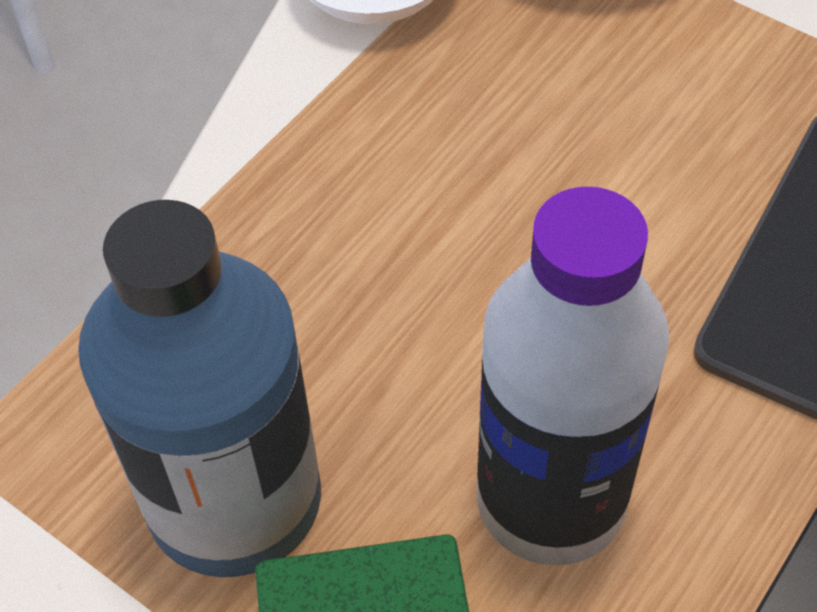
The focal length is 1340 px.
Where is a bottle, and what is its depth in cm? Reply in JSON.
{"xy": [569, 380], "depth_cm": 37.0}
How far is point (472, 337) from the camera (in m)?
0.518
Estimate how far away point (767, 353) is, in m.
0.501
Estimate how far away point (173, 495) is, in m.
0.414
